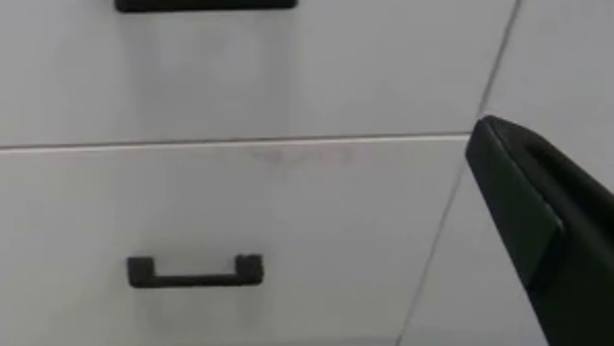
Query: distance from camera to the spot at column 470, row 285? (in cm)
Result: 58.6
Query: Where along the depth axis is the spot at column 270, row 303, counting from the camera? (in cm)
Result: 55.0
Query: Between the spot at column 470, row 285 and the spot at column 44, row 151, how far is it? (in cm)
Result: 36.1
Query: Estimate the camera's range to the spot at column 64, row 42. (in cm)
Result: 37.4
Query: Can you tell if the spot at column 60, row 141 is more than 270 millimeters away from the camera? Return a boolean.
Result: true
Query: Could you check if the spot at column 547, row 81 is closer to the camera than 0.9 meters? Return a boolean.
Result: true
